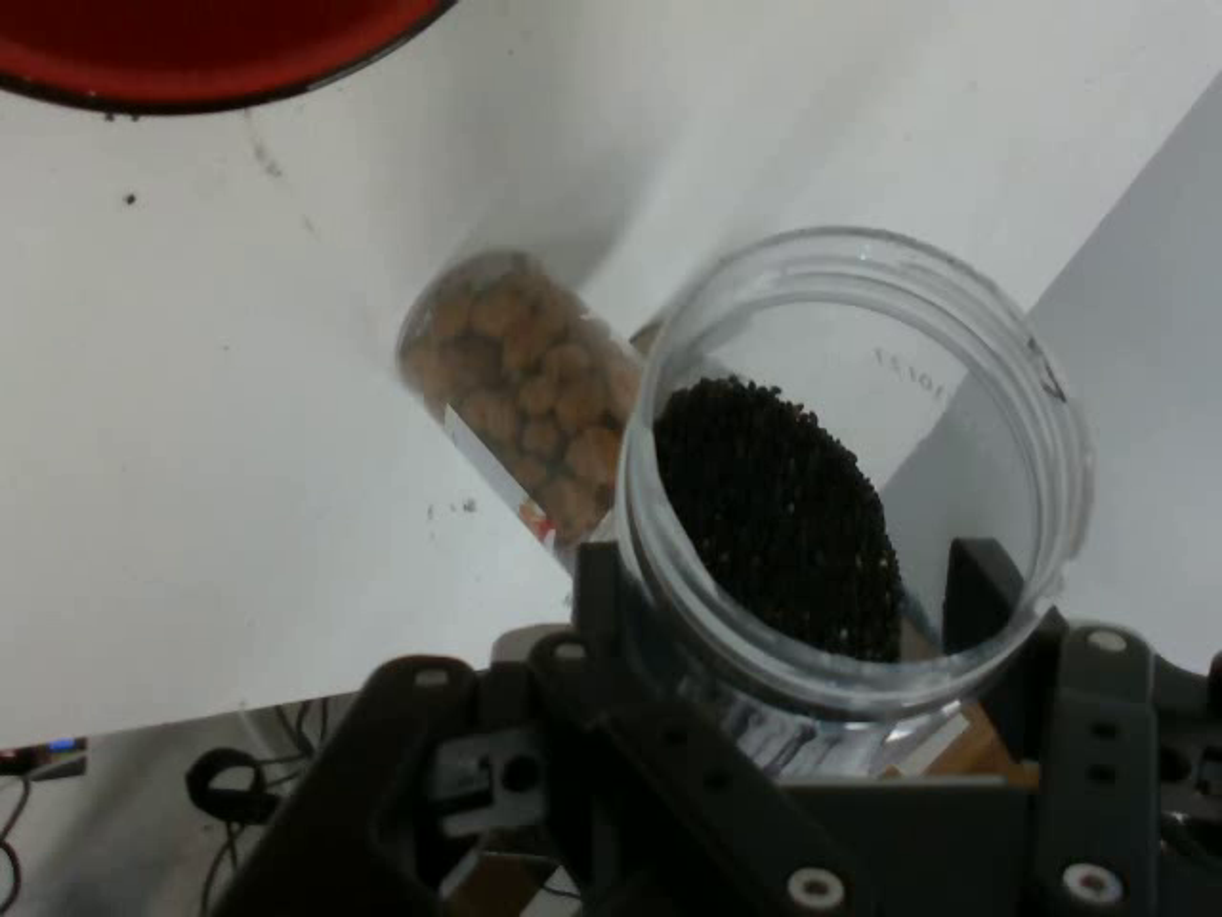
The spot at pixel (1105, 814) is 0.24 m above the work surface.
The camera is 0.25 m above the work surface.
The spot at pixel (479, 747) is 0.19 m above the work surface.
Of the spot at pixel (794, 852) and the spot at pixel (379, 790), the spot at pixel (794, 852) is higher.
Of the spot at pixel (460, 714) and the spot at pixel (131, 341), the spot at pixel (460, 714) is higher.
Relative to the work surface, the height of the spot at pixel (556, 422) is 0.07 m.
